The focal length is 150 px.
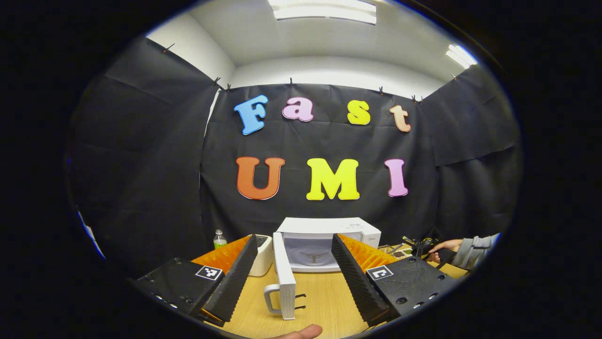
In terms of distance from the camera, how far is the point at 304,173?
2.966 ft

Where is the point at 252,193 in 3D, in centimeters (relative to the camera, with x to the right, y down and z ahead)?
(-27.5, 14.3, 85.3)

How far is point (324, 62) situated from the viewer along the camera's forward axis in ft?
4.946

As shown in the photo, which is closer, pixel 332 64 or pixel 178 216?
pixel 178 216

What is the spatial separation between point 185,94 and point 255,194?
88.9 cm

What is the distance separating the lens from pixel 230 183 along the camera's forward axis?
850 mm

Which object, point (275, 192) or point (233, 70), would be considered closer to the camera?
point (275, 192)

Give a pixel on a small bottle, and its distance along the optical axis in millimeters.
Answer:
[220, 239], 496 millimeters

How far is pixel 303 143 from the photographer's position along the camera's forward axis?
0.929 metres

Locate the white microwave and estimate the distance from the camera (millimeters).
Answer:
(329, 226), 591 millimeters

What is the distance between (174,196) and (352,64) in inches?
95.62

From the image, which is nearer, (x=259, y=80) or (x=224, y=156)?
(x=224, y=156)

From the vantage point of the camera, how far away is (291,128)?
94.2 cm

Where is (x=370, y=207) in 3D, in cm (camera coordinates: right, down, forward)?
(45.0, 25.2, 84.6)

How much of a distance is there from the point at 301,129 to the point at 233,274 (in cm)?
95.5

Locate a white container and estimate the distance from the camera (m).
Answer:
(262, 254), 0.462 m

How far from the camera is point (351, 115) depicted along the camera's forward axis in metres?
0.955

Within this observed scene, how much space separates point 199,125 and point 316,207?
0.954 m

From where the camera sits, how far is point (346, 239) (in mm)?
131

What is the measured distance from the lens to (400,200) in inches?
32.79
